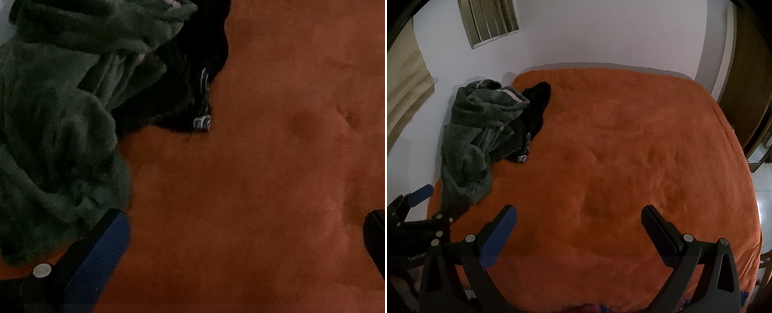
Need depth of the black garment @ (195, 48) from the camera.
about 53.2cm
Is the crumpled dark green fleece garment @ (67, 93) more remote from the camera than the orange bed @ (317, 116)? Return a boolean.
false
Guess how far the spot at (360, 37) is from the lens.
about 53.5cm
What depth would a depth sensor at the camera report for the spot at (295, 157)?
about 41.4cm
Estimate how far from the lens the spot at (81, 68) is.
about 41.4cm
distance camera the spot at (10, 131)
about 39.6cm
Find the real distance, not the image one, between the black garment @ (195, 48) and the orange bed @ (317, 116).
about 27.7cm
